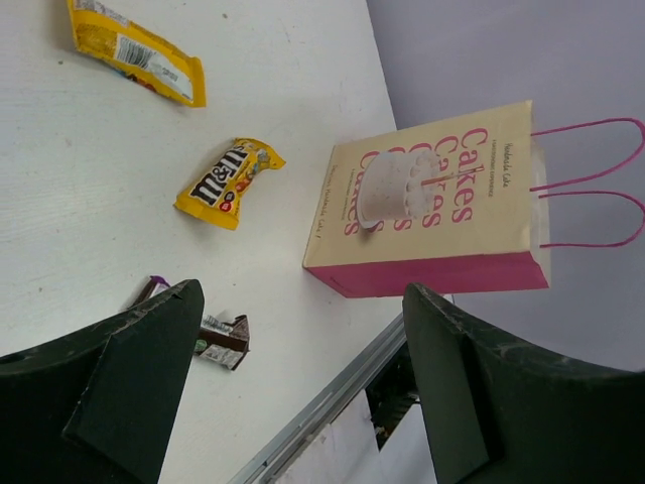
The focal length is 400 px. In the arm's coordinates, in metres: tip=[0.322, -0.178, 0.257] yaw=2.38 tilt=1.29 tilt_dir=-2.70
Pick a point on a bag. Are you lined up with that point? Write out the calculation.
Bag: pixel (379, 241)
Going straight down, the gripper lands at: (60, 313)
Error right in the picture ≈ 0.283 m
Error up in the picture ≈ 0.093 m
Picture right, in the arm's axes = (cos(yaw), sin(yaw)) = (cos(2.38), sin(2.38)) = (-0.724, 0.690)
Picture up, in the arm's axes = (-sin(yaw), cos(yaw)) = (-0.690, -0.724)
Move = error right * picture right + error up * picture up = 0.283 * (-0.724, 0.690) + 0.093 * (-0.690, -0.724) = (-0.269, 0.128) m
Target = tip + move = (0.322, -0.178) + (-0.269, 0.128) = (0.053, -0.050) m
Distance to move = sqrt((-0.269)^2 + 0.128^2) = 0.298 m
Lined up (within 0.02 m)? 0.298 >= 0.02, so no
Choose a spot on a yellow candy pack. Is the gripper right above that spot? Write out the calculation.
Yellow candy pack: pixel (212, 199)
Going straight down, the gripper lands at: (60, 313)
Error right in the picture ≈ 0.110 m
Error up in the picture ≈ 0.116 m
Picture right, in the arm's axes = (cos(yaw), sin(yaw)) = (cos(2.38), sin(2.38)) = (-0.724, 0.690)
Picture up, in the arm's axes = (-sin(yaw), cos(yaw)) = (-0.690, -0.724)
Move = error right * picture right + error up * picture up = 0.110 * (-0.724, 0.690) + 0.116 * (-0.690, -0.724) = (-0.160, -0.008) m
Target = tip + move = (0.322, -0.178) + (-0.160, -0.008) = (0.162, -0.186) m
Distance to move = sqrt((-0.160)^2 + (-0.008)^2) = 0.160 m
Lined up (within 0.02 m)? 0.160 >= 0.02, so no
